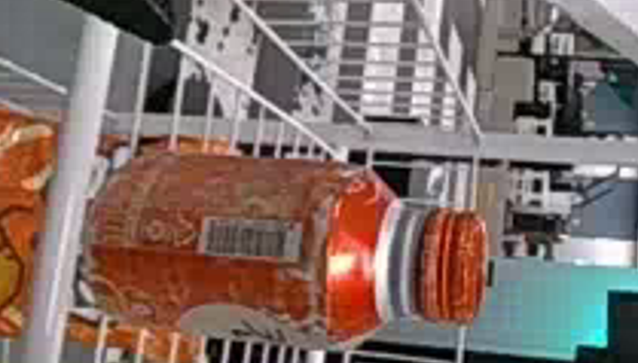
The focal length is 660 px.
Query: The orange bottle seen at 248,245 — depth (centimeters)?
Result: 20.9 cm
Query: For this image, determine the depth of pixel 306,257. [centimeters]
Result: 20.2 cm
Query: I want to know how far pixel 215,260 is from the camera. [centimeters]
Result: 21.3 cm
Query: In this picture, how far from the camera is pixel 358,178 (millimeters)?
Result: 219 mm
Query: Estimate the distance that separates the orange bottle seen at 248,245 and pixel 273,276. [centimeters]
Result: 1.2 cm
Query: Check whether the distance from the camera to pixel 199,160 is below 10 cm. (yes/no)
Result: No
